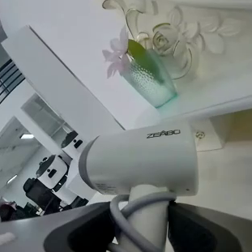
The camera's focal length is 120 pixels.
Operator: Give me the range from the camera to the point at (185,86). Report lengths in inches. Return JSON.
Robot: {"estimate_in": 8.8}
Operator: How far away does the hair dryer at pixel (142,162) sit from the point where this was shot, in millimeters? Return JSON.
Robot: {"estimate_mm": 88}
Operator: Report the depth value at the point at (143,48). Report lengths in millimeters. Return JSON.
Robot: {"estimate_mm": 191}
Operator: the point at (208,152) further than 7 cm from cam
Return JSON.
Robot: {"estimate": true}
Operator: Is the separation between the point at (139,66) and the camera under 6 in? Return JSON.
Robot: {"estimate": false}
